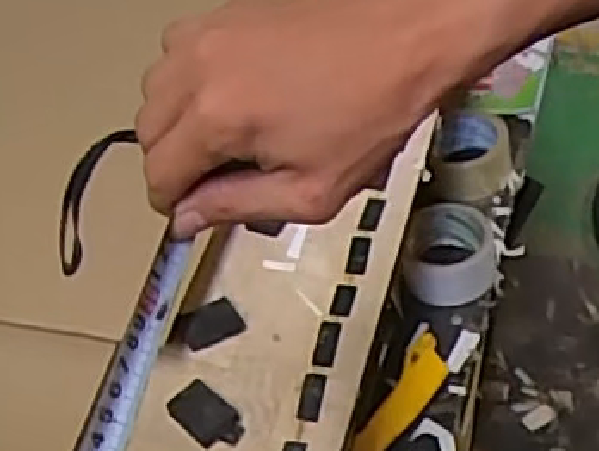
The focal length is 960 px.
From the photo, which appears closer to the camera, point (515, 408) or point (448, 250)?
point (448, 250)

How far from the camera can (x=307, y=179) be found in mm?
361

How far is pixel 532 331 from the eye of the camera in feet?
5.192

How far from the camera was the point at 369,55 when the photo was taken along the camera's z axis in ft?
1.166

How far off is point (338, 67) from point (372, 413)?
57.3 cm

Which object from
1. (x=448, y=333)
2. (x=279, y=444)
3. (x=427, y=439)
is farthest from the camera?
(x=448, y=333)

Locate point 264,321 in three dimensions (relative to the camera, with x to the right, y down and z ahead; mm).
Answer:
(-27, 74, 741)

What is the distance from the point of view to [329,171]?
36.0cm

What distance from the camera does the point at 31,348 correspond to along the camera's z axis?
0.698 metres

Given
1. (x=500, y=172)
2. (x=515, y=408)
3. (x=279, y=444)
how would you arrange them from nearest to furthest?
1. (x=279, y=444)
2. (x=500, y=172)
3. (x=515, y=408)

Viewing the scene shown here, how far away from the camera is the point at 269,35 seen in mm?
359

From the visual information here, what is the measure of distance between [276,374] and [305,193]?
363 millimetres

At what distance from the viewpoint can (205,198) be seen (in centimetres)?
38.1

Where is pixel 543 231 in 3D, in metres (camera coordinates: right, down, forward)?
(0.496, 0.012, 1.972)

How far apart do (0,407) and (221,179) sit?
1.275 feet

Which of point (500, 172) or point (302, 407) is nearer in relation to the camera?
point (302, 407)

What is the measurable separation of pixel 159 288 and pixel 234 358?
0.341 m

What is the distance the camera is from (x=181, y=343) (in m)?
0.725

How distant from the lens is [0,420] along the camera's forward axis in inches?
26.83

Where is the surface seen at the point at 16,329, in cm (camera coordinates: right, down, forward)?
(-20.8, 7.7, 70.5)

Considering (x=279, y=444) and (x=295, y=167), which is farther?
(x=279, y=444)

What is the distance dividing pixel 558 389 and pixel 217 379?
0.932m

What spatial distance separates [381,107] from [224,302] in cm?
41.1
